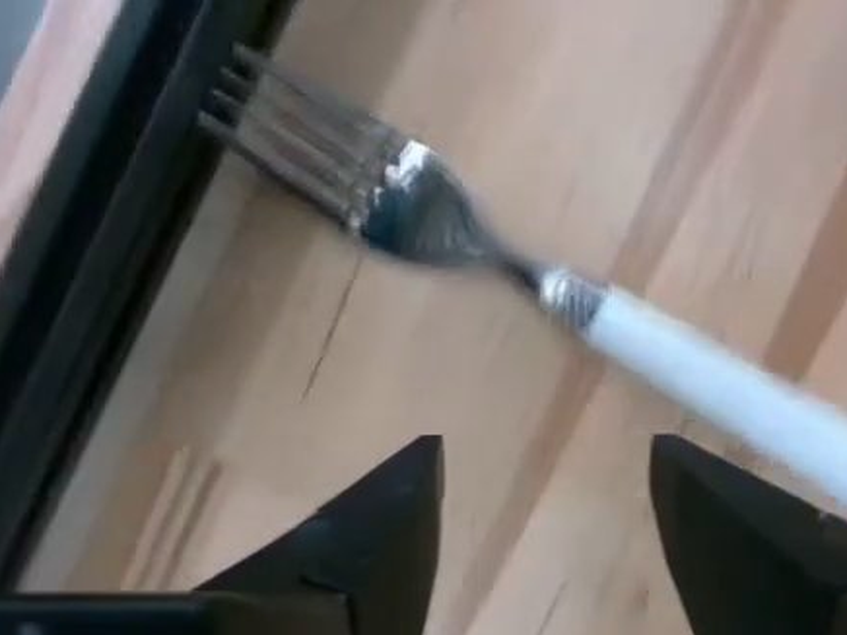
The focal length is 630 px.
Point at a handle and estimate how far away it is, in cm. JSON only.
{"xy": [785, 420], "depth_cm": 13.3}
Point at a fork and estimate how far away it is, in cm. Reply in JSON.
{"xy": [362, 171], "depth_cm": 12.4}
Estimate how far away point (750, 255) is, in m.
0.13
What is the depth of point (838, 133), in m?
0.13
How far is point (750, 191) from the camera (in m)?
0.13
